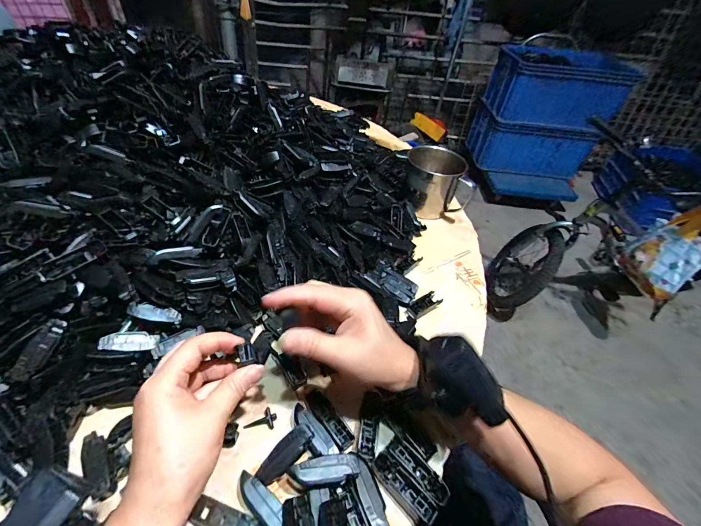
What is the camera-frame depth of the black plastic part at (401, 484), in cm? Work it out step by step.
Opposite edges: (374, 459), (431, 521)
True size parallel to the image plane ≈ 6.9 cm
Size in pixels = √((431 − 374)² + (521 − 459)²) = 84 px
Focal length ≈ 340 px
Depth = focal length × true size ÷ size in pixels = 340 × 6.9 ÷ 84 = 27.9 cm
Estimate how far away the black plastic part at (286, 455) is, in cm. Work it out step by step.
Opposite edges: (308, 429), (259, 480)
True size parallel to the image plane ≈ 5.8 cm
Size in pixels = √((308 − 259)² + (480 − 429)²) = 71 px
Depth = focal length × true size ÷ size in pixels = 340 × 5.8 ÷ 71 = 27.8 cm
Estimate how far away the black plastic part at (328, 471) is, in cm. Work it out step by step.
Opposite edges: (290, 476), (358, 466)
True size parallel to the image plane ≈ 5.3 cm
Size in pixels = √((358 − 290)² + (476 − 466)²) = 69 px
Depth = focal length × true size ÷ size in pixels = 340 × 5.3 ÷ 69 = 26.1 cm
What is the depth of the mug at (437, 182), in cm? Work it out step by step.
Opposite edges: (434, 145), (434, 219)
True size parallel to the image plane ≈ 12.2 cm
Size in pixels = 219 − 145 = 74 px
Depth = focal length × true size ÷ size in pixels = 340 × 12.2 ÷ 74 = 56.1 cm
